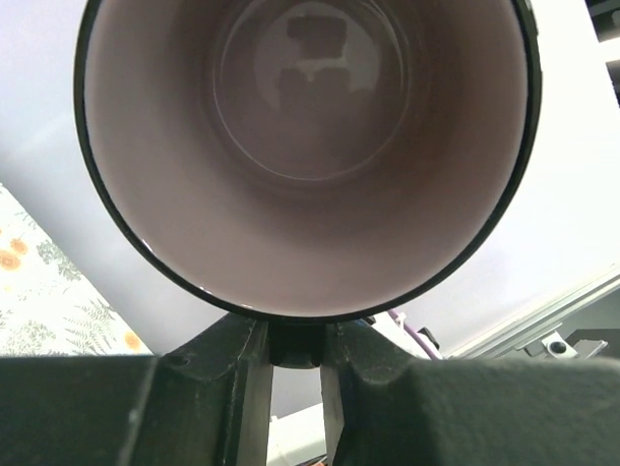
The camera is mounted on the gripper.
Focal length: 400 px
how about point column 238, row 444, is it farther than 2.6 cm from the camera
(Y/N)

Y.

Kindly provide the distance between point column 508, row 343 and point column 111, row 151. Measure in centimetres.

86.9 cm.

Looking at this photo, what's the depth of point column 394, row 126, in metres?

0.142 m.

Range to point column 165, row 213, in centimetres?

10.1 cm.

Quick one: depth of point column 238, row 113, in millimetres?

147 mm.

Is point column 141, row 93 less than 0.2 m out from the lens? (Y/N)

Y.

